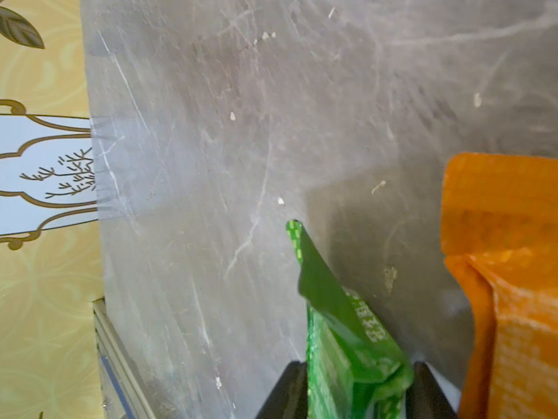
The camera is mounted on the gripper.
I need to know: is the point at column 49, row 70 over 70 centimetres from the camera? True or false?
false
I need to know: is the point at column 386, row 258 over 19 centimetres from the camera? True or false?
false
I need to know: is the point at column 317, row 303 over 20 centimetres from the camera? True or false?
false
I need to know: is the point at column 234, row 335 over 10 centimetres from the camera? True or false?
true
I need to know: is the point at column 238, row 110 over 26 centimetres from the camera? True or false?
false
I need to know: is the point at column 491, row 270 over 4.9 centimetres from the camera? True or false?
true
